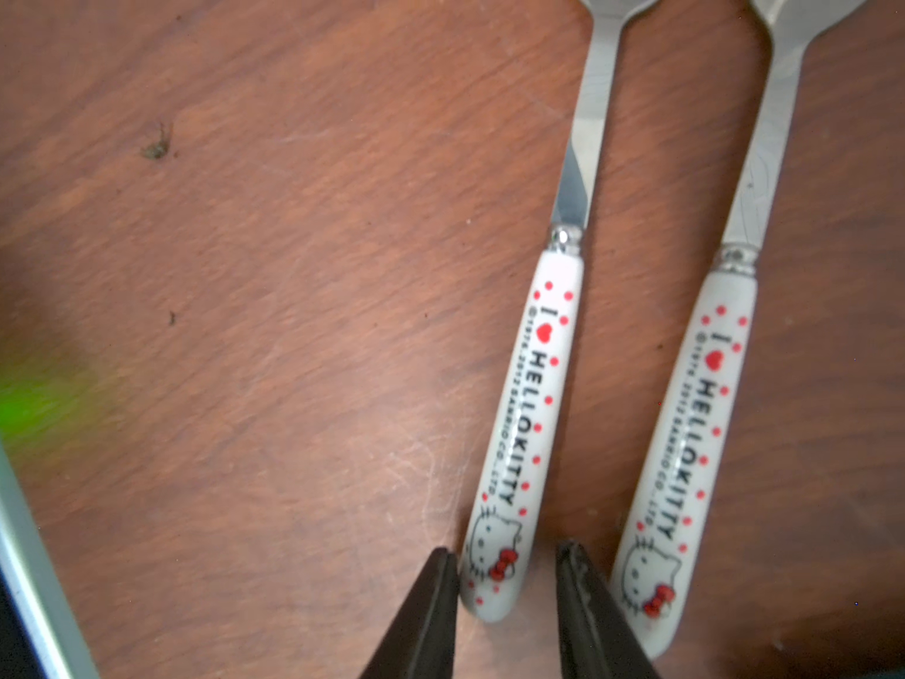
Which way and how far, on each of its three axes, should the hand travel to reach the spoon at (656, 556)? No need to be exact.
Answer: 0.03 m right / 0.01 m up / 0.01 m back
